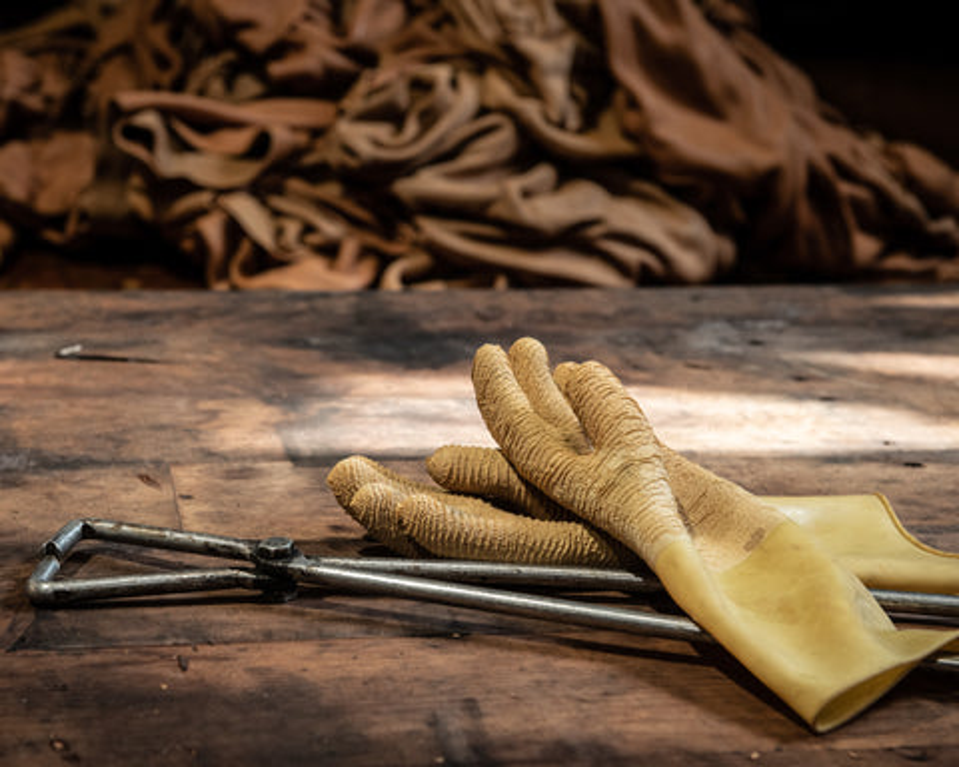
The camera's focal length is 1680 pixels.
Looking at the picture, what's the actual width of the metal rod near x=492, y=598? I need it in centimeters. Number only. 1.0
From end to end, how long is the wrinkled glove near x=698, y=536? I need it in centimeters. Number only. 26.6
